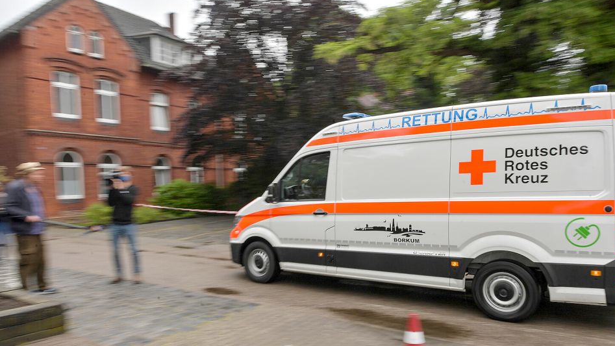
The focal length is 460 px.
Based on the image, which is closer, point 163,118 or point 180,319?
point 180,319

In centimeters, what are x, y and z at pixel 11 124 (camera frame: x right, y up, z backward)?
(-1214, 200, -1896)

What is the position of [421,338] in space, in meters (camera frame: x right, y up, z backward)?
(0.73, -1.06, -2.97)

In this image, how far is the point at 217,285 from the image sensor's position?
7172 millimetres

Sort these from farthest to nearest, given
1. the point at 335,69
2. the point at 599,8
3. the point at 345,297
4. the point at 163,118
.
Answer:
the point at 163,118 > the point at 335,69 > the point at 599,8 > the point at 345,297

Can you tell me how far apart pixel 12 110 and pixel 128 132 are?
4.96m

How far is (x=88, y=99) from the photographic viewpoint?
20.8 m

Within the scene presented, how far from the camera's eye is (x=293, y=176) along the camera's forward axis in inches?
278

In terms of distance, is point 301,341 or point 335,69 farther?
point 335,69

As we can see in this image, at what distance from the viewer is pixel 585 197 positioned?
4.75 metres

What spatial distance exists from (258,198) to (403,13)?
5.08m

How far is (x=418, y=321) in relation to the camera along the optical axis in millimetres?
3076

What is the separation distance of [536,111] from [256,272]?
15.2 ft

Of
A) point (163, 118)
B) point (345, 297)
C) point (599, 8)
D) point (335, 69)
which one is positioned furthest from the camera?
point (163, 118)

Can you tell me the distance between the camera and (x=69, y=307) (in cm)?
592

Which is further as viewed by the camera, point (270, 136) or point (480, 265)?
point (270, 136)

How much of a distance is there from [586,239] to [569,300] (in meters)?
0.68

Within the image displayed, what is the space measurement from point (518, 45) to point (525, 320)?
5.93 m

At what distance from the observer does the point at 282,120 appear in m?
15.6

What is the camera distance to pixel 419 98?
1276cm

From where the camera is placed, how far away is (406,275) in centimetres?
586

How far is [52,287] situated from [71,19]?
17031 millimetres

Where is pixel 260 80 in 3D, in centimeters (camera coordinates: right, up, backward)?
(-164, 322, -1602)
